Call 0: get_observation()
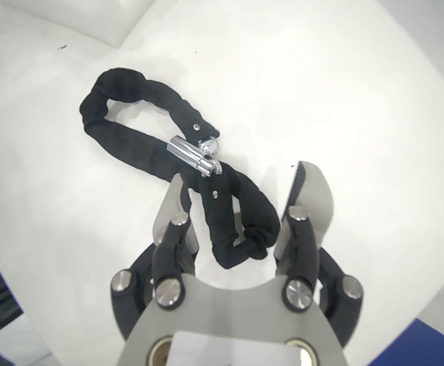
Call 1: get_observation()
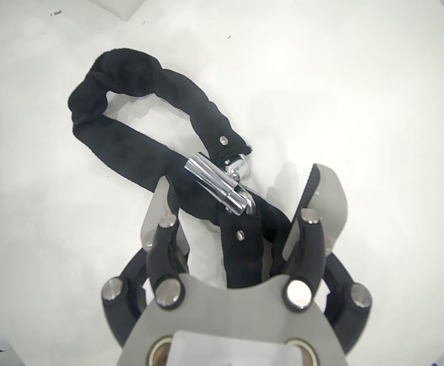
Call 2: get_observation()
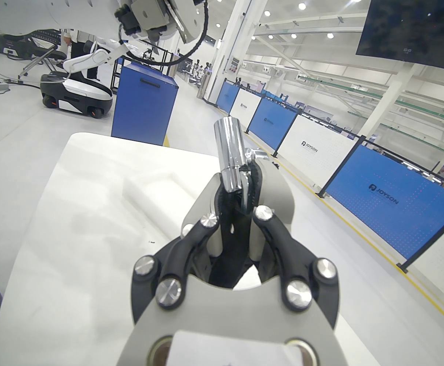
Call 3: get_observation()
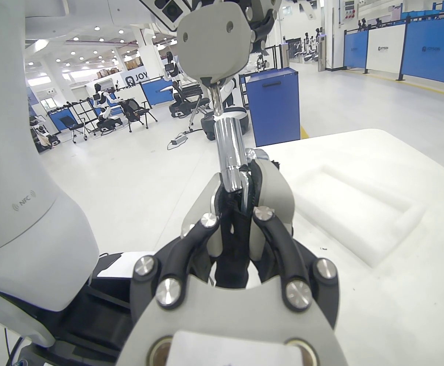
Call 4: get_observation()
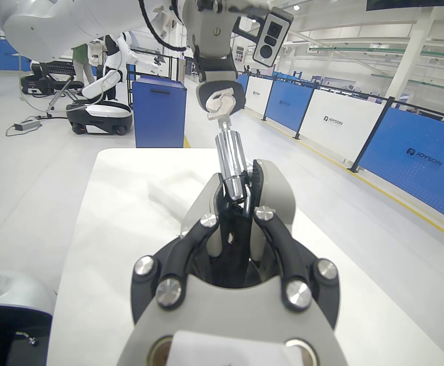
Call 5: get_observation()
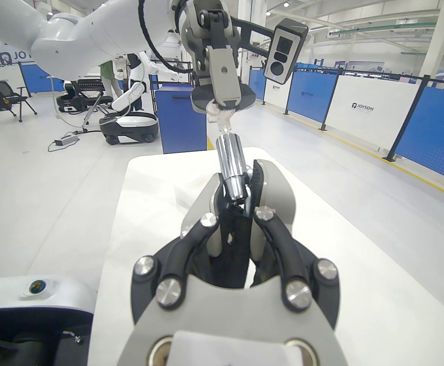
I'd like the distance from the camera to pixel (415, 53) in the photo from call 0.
The picture puts pixel (415, 53) in the photo from call 0 at a depth of 7.1 inches.
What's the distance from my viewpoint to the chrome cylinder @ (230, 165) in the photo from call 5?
Along the camera's viewing axis, the chrome cylinder @ (230, 165) in the photo from call 5 is 4.4 inches out.
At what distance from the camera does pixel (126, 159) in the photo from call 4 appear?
Seen from the camera, pixel (126, 159) in the photo from call 4 lies at a depth of 25.5 inches.
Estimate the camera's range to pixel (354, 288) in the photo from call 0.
From where the picture was taken, pixel (354, 288) in the photo from call 0 is about 2.5 inches away.
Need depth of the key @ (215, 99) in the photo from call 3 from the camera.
Measured from the camera, the key @ (215, 99) in the photo from call 3 is 5.0 inches away.
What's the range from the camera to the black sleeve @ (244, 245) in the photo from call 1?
Seen from the camera, the black sleeve @ (244, 245) in the photo from call 1 lies at a depth of 4.4 inches.
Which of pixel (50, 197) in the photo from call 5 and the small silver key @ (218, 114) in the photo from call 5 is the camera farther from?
Measured from the camera, the farther of pixel (50, 197) in the photo from call 5 and the small silver key @ (218, 114) in the photo from call 5 is pixel (50, 197) in the photo from call 5.
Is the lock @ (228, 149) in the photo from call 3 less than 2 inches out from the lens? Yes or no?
no
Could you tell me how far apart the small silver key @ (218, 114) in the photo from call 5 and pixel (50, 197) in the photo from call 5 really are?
Measured in 3D, the distance from the small silver key @ (218, 114) in the photo from call 5 to pixel (50, 197) in the photo from call 5 is 85.1 inches.
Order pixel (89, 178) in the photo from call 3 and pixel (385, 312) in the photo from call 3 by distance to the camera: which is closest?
Looking at pixel (89, 178) in the photo from call 3 and pixel (385, 312) in the photo from call 3, the camera sits closer to pixel (385, 312) in the photo from call 3.
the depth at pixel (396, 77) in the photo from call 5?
Measured from the camera, pixel (396, 77) in the photo from call 5 is 88.2 inches away.
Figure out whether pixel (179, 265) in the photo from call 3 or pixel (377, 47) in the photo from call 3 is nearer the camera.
Between pixel (377, 47) in the photo from call 3 and pixel (179, 265) in the photo from call 3, the one closer to the camera is pixel (179, 265) in the photo from call 3.
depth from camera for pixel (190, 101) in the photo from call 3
In camera coordinates, pixel (190, 101) in the photo from call 3 has a depth of 173.7 inches.
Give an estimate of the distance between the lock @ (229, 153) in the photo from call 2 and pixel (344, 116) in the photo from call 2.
Going straight from the lock @ (229, 153) in the photo from call 2 to pixel (344, 116) in the photo from call 2 covers 214.6 inches.
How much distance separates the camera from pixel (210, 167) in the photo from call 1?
The camera sees pixel (210, 167) in the photo from call 1 at a depth of 4.3 inches.
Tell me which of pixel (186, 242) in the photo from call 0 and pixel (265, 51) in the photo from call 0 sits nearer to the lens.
Comparing pixel (186, 242) in the photo from call 0 with pixel (265, 51) in the photo from call 0, the nearer to the camera is pixel (186, 242) in the photo from call 0.
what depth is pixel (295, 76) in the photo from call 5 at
Pixel (295, 76) in the photo from call 5 sits 157.7 inches from the camera.
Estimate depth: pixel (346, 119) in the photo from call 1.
Pixel (346, 119) in the photo from call 1 sits 5.5 inches from the camera.
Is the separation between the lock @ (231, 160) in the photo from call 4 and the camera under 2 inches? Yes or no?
no
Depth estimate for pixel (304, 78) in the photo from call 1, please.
By my estimate, pixel (304, 78) in the photo from call 1 is 5.5 inches from the camera.
